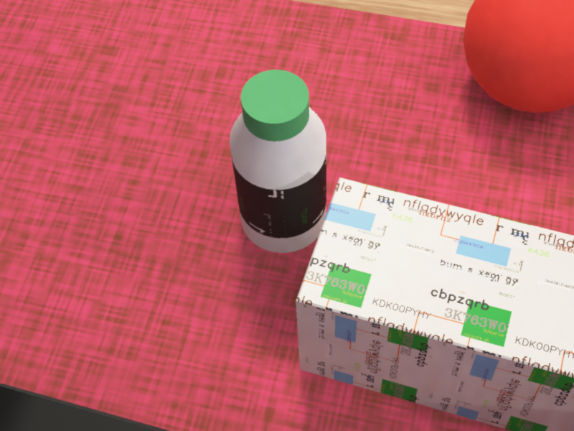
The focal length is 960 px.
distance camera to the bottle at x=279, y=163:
43.1 cm
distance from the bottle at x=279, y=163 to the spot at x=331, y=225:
3.9 cm
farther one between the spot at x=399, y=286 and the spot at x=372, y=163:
the spot at x=372, y=163
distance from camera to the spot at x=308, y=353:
44.1 cm
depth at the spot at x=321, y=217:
48.7 cm
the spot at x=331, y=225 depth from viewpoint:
41.5 cm
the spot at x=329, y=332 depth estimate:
41.3 cm
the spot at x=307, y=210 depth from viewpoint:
46.7 cm
